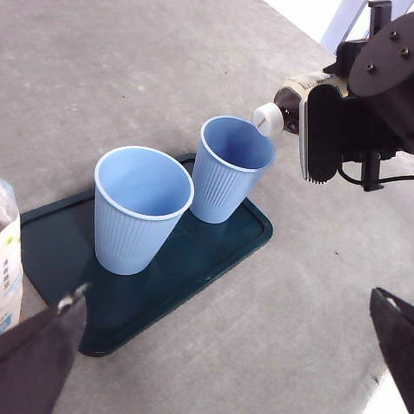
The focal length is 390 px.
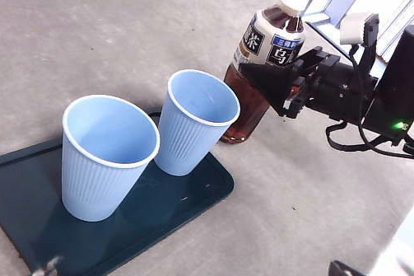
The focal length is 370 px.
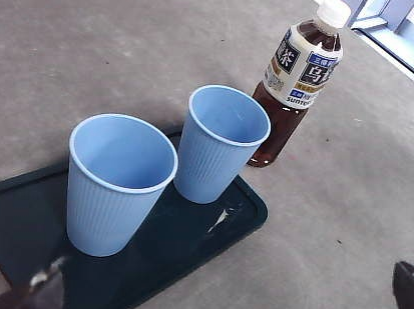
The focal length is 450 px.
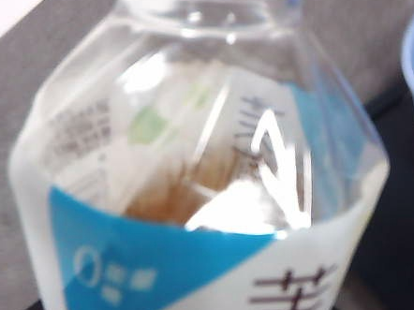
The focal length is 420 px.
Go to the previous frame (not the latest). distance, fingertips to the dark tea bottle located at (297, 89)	0.39 m
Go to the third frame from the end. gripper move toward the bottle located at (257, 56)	0.07 m to the right, then 0.06 m up, then 0.36 m forward
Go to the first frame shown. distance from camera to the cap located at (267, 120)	0.38 m
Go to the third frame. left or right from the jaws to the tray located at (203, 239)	left
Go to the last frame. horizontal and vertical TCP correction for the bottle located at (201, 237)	0.00 m to the right, then 0.05 m up
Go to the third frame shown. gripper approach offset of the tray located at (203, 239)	0.30 m
